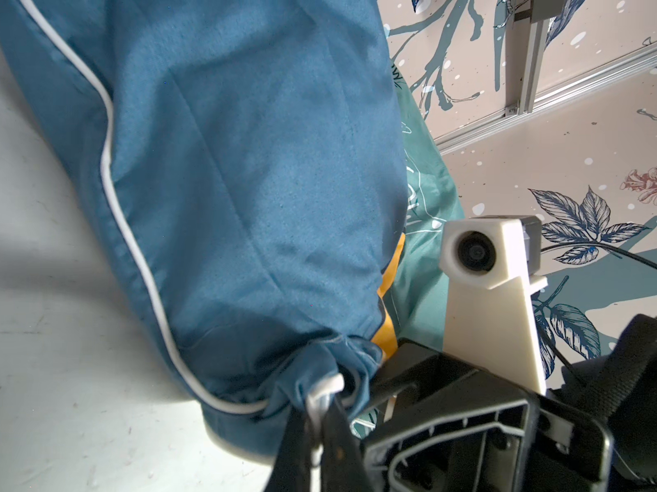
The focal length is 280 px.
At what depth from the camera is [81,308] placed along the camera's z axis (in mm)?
125

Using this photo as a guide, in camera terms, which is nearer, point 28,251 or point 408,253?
point 28,251

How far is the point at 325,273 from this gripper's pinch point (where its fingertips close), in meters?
0.044

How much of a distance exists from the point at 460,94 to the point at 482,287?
0.772 m

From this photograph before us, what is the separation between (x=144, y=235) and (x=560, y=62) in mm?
956

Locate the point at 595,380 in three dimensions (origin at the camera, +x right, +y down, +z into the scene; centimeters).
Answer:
(14.4, 6.9, 15.9)

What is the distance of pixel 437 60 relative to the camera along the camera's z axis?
64.9cm

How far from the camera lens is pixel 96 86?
101mm

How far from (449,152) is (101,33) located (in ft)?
3.048

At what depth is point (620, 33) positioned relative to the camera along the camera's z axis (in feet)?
2.125

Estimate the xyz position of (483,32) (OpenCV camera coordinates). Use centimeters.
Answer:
(33.1, -43.1, 60.6)

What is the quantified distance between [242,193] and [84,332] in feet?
0.335

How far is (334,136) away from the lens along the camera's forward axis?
5.10 inches

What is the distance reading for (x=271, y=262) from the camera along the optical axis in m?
0.105

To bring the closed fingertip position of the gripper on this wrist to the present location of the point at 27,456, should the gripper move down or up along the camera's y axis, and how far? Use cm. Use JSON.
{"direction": "down", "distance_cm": 2.7}

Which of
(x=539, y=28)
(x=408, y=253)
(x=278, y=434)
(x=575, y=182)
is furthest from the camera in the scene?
(x=575, y=182)

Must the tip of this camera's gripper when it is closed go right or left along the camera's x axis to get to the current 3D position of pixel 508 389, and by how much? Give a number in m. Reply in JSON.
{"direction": "right", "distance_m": 0.079}

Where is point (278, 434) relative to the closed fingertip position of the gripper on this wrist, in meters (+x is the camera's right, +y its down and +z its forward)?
(-0.012, 0.013, 0.000)

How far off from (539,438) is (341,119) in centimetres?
15.6

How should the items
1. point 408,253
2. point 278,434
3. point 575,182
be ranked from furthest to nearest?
point 575,182 > point 408,253 > point 278,434

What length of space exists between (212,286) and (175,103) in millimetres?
69

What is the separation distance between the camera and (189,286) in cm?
10.1

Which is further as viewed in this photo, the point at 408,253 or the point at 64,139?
the point at 408,253

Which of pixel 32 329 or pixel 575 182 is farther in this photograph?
pixel 575 182

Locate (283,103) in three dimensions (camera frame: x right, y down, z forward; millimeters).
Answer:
(-19, -56, 113)

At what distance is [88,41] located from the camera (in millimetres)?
103

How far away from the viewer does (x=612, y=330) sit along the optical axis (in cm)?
61.7
